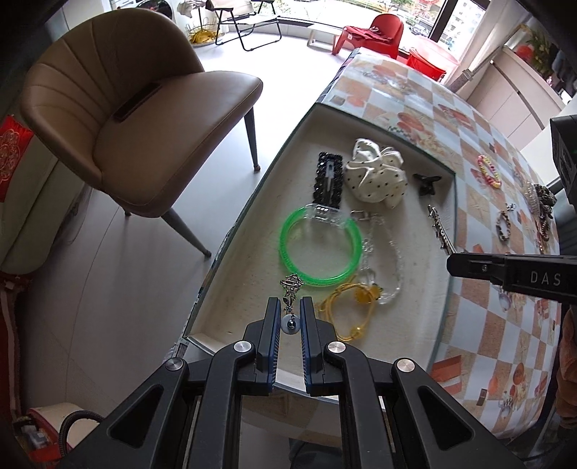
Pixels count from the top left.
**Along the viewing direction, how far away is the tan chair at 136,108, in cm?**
42.3 cm from the camera.

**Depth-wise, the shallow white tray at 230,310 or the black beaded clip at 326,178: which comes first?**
Closer: the shallow white tray

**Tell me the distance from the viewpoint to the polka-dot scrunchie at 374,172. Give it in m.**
The depth is 0.208 m.

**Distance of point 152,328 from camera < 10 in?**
no

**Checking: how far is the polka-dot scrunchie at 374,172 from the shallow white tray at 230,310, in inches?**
Best guess: 7.6 in.

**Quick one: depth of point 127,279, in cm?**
71.5 cm, roughly.

